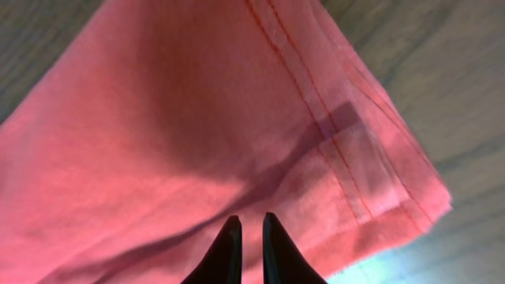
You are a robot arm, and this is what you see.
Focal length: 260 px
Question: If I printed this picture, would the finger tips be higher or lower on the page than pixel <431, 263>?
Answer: The finger tips are higher in the picture.

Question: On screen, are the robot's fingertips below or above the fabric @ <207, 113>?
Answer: The robot's fingertips appear below the fabric @ <207, 113> in the camera image.

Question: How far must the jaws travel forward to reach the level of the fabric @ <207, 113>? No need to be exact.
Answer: 3cm ahead.

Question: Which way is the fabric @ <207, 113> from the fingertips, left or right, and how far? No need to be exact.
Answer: Best guess: 2cm to the left.

